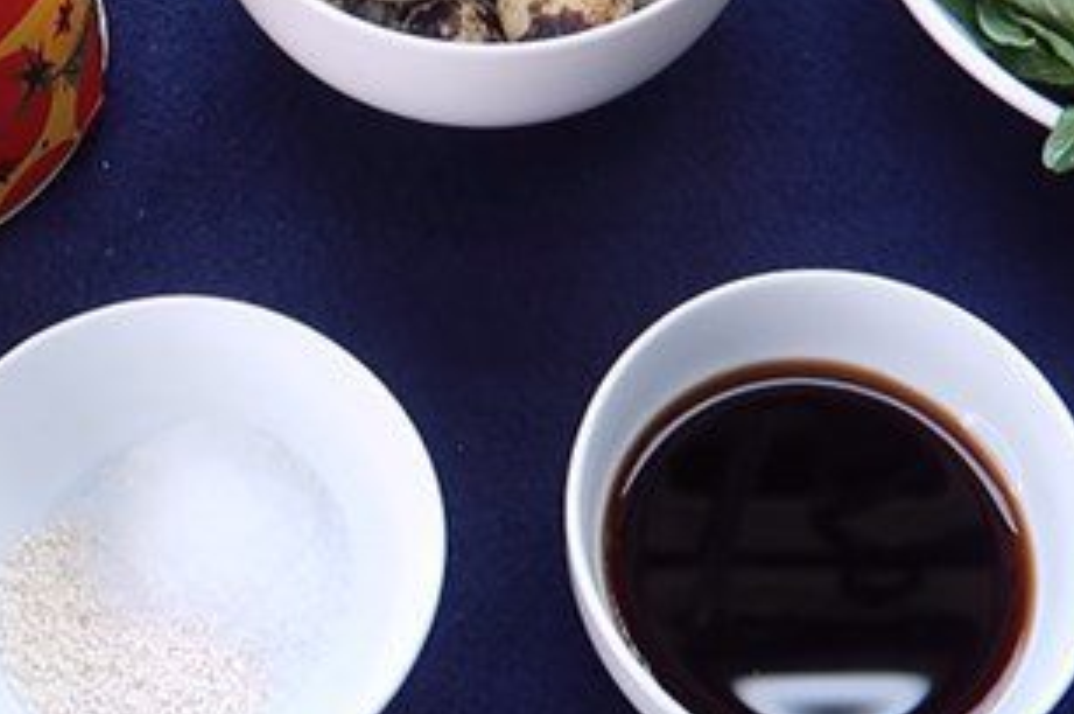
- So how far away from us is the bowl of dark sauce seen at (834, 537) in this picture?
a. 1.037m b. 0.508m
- b.
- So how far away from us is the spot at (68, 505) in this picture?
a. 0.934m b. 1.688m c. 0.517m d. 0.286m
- c.
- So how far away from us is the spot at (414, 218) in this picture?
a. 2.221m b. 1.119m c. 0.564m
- c.
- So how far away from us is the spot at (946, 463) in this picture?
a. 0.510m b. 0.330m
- a.
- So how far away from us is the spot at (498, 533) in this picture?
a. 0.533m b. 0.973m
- a.
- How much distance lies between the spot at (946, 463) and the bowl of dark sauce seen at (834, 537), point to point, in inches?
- 0.9in
